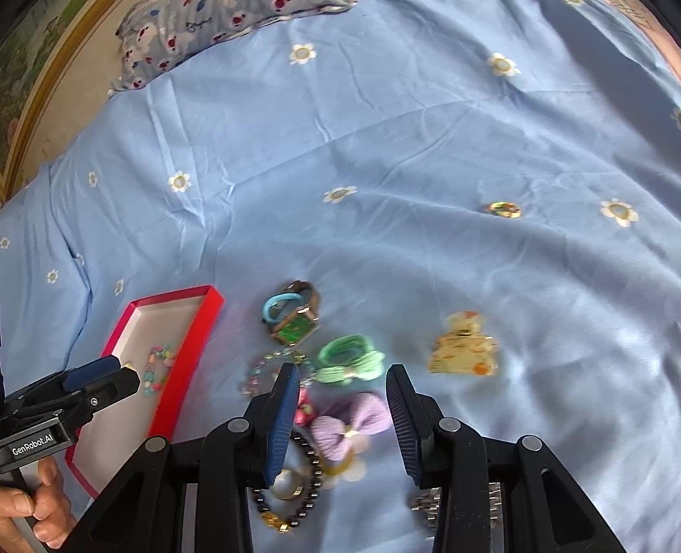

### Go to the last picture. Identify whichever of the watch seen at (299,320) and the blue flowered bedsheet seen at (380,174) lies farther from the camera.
the blue flowered bedsheet

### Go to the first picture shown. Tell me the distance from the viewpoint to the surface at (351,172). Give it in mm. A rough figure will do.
~381 millimetres

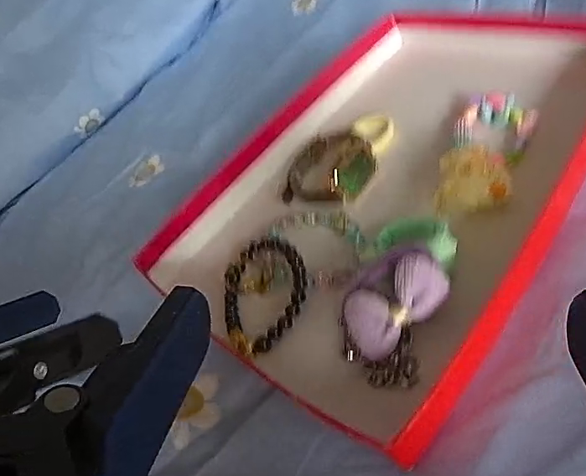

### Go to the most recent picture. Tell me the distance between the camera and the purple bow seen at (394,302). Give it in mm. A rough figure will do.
~211 millimetres

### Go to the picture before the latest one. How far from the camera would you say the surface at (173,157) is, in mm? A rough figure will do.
~455 millimetres

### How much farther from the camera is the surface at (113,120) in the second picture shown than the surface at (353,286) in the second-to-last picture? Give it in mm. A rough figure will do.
448 millimetres

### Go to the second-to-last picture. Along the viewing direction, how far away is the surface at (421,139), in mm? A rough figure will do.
~350 millimetres

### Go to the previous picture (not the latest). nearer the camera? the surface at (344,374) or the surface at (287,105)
the surface at (344,374)

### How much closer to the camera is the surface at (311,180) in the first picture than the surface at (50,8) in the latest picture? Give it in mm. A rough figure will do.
286 millimetres

